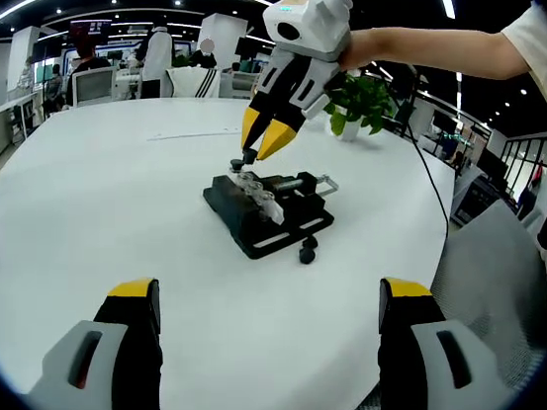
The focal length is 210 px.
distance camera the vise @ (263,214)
Its depth is about 23 centimeters.

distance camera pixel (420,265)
Its depth is about 27 centimeters.

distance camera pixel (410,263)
Its depth is about 27 centimeters.

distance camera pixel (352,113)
Its depth is about 64 centimeters.

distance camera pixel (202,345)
Its depth is about 13 centimeters.

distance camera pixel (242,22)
Its depth is about 335 centimeters.

